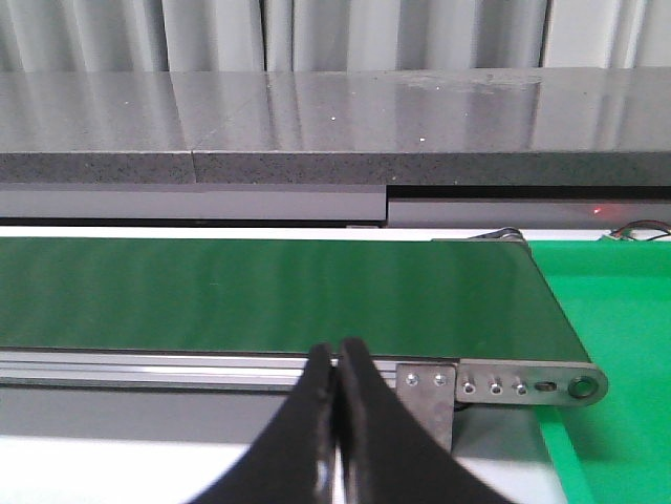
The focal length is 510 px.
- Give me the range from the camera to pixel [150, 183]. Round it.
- 24 inches
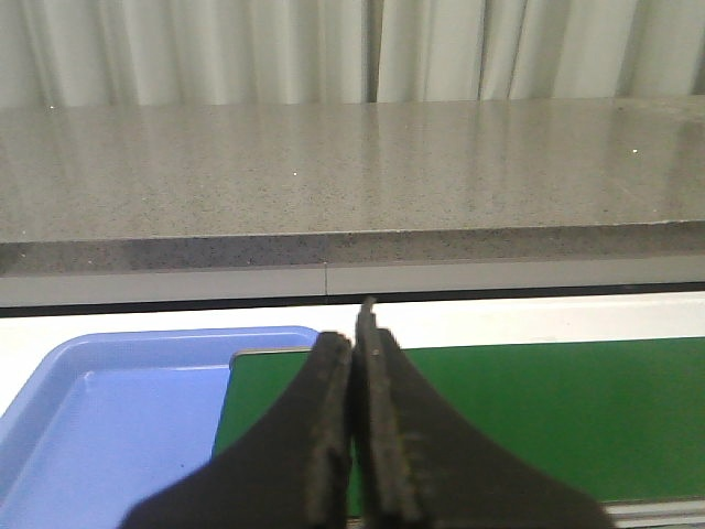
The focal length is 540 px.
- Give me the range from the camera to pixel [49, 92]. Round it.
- 45 inches
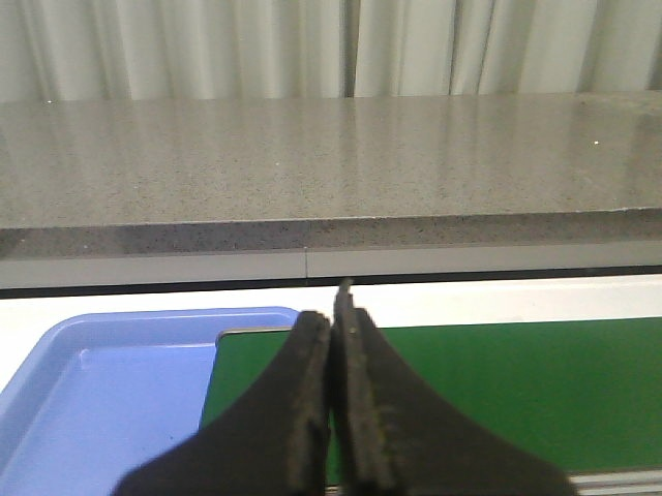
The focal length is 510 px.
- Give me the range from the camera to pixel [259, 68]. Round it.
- 46 inches
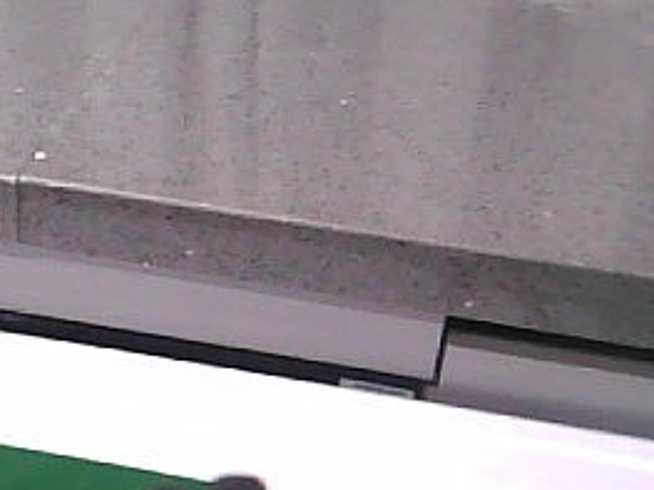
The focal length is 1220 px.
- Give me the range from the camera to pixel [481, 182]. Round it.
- 26 inches
